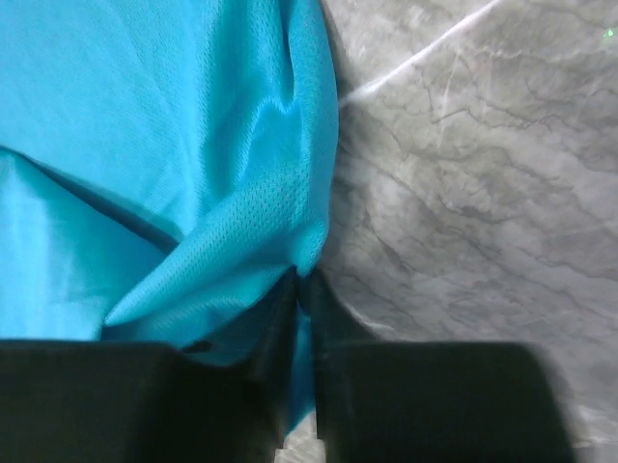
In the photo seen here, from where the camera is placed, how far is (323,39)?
10.2 centimetres

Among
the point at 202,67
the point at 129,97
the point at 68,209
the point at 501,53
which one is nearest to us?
the point at 501,53

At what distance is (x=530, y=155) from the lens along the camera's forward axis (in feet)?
0.322

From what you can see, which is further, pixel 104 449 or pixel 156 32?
pixel 156 32

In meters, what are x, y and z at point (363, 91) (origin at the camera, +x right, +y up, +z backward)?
(0.013, 0.039, -0.107)

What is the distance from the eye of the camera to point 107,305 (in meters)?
0.145

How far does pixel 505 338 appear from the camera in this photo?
13.2 centimetres

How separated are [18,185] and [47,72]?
0.064m

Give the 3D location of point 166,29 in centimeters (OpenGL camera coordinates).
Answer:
(-4.8, 6.4, -12.0)

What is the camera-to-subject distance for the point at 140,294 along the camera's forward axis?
5.32 inches

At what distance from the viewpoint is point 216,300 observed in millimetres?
145

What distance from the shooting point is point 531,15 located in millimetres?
83

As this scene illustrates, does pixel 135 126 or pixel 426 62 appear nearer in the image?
pixel 426 62

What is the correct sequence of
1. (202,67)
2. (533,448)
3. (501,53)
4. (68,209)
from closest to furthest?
(533,448), (501,53), (202,67), (68,209)

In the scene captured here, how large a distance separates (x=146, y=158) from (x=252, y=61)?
0.067 m

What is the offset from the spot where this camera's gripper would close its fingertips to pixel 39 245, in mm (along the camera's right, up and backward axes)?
(-122, 11, -23)

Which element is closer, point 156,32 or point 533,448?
point 533,448

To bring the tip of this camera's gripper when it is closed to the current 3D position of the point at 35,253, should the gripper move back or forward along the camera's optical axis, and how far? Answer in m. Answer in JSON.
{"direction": "forward", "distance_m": 0.027}

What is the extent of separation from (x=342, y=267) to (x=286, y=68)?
73mm

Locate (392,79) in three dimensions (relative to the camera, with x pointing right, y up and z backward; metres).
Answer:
(0.020, 0.040, -0.102)

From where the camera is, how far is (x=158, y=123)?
142mm

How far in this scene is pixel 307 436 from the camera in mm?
228

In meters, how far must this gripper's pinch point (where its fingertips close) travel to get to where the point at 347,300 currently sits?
0.021

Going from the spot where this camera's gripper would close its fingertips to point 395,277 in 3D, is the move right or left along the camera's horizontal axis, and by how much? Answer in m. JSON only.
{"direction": "right", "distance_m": 0.034}

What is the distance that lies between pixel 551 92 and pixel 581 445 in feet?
0.443

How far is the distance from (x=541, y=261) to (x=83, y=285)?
0.545 feet

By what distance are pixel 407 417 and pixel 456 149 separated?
89 millimetres
